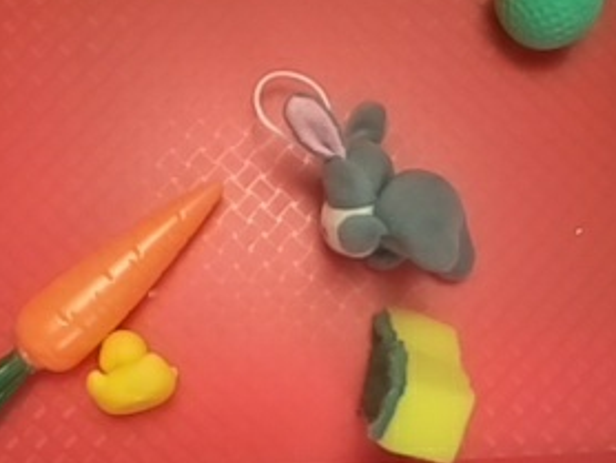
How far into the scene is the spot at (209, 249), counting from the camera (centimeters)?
approx. 29.1 cm
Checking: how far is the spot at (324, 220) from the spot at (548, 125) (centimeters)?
approx. 10.6 cm
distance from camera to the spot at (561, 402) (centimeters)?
approx. 29.0 cm
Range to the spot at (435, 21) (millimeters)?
approx. 312 mm
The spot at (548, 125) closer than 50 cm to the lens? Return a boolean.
true
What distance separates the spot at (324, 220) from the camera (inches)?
approx. 10.7 in
